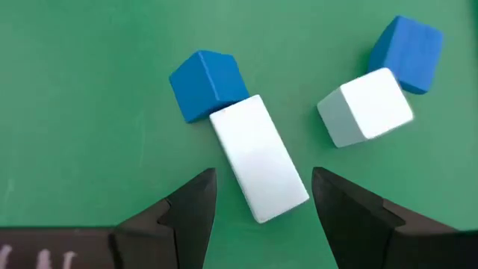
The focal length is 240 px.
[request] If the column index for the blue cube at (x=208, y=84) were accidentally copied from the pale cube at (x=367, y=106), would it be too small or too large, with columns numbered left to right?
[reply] Too large
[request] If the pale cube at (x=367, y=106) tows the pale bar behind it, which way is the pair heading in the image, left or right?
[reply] Right
